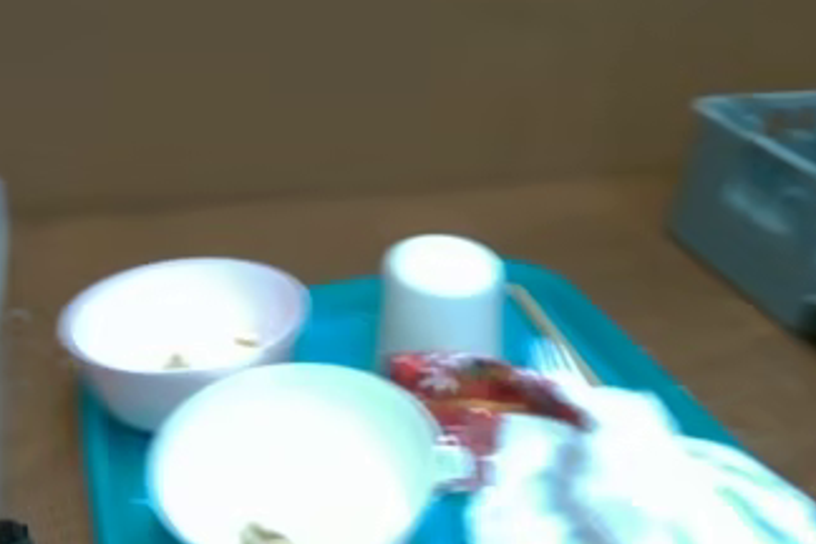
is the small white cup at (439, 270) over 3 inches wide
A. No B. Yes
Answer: A.
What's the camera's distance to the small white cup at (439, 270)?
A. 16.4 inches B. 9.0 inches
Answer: A.
